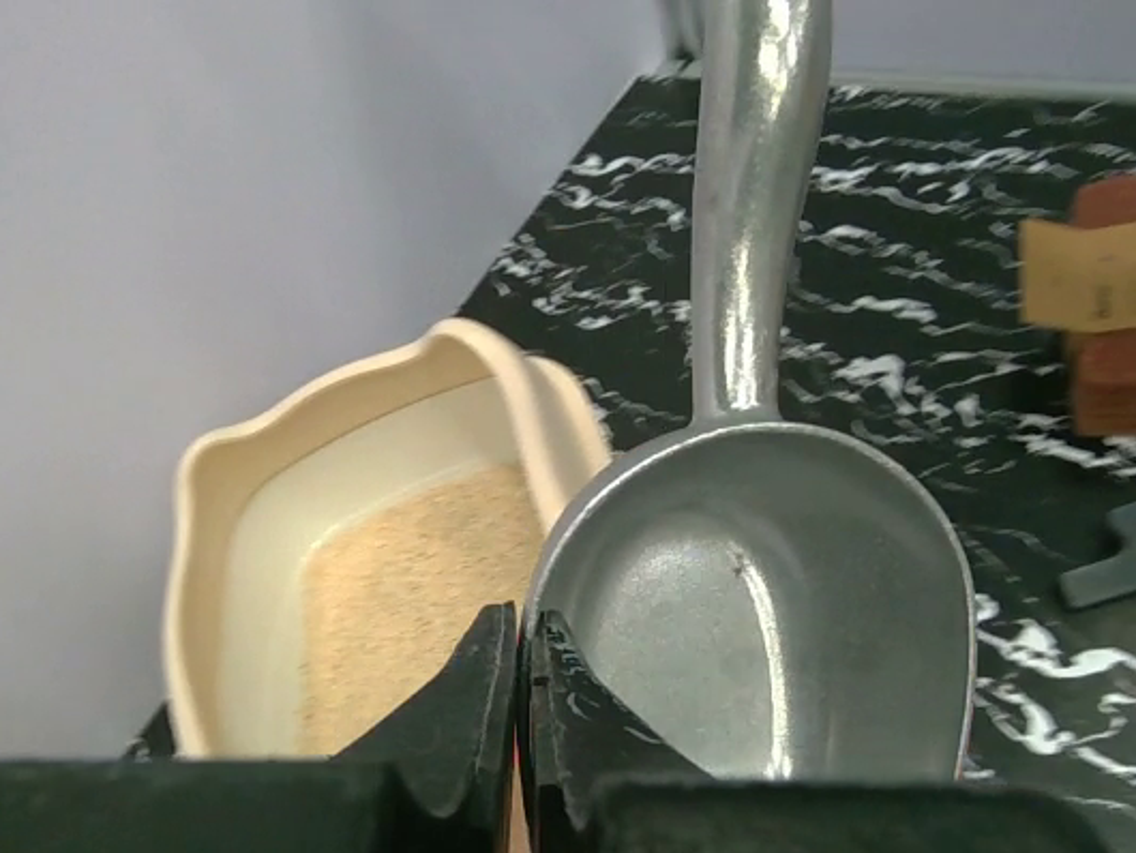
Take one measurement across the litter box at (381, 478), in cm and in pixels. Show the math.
Actual size ≈ 26.8 cm
Edges: (168, 676), (520, 350)
Size in pixels = √((520 - 168)² + (676 - 350)²) = 480 px
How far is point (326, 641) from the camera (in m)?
0.59
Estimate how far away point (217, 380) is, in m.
0.58
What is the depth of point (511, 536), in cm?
57.4
